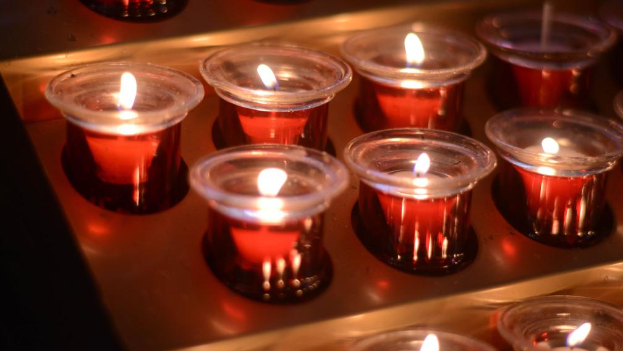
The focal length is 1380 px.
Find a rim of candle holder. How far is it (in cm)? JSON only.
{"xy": [258, 202], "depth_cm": 52.9}
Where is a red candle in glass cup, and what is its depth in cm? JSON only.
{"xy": [269, 219], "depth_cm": 54.0}
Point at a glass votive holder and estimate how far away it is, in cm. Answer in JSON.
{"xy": [125, 133], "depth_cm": 56.6}
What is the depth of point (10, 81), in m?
0.612
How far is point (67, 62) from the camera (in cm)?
62.2
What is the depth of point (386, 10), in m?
0.690
